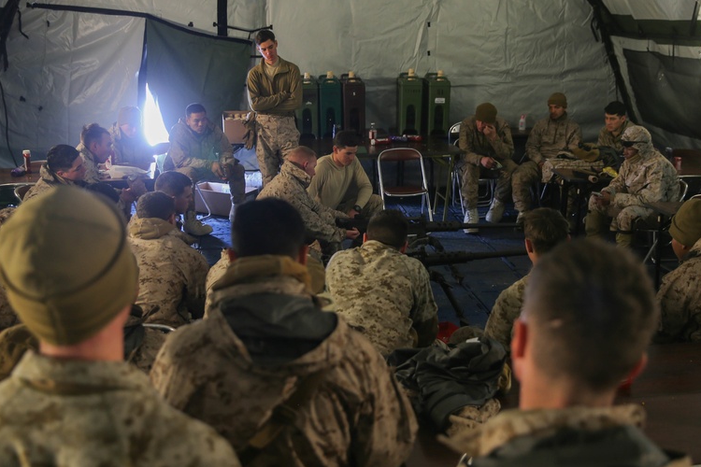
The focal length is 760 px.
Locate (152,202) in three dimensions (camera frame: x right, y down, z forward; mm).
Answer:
(-1108, -177, 4286)

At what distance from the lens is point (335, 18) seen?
8.68 metres

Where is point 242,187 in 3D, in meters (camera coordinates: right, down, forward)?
(-1.09, -0.47, 7.67)

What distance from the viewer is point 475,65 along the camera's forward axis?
354 inches

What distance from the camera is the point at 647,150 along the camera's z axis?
6.49 metres

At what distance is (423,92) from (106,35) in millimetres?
3622

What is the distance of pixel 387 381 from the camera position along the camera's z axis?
194cm

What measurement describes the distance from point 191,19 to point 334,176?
332 centimetres

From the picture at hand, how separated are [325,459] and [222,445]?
0.67m

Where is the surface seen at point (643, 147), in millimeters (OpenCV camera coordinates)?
(2539, -749, 6477)

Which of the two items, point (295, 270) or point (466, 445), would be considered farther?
point (295, 270)

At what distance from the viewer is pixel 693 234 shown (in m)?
3.85

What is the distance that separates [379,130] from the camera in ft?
28.6

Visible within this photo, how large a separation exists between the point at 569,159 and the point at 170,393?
20.4 ft

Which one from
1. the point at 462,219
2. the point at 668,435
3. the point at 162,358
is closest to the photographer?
the point at 162,358

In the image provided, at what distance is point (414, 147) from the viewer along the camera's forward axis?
811cm

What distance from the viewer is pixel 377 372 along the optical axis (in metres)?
1.90

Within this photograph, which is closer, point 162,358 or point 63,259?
point 63,259

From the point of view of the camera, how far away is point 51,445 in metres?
1.19

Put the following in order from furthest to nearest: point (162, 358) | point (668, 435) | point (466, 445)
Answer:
point (668, 435)
point (162, 358)
point (466, 445)

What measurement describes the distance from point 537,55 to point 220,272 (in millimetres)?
6446

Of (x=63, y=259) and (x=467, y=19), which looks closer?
(x=63, y=259)

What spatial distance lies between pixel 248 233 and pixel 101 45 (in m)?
7.34
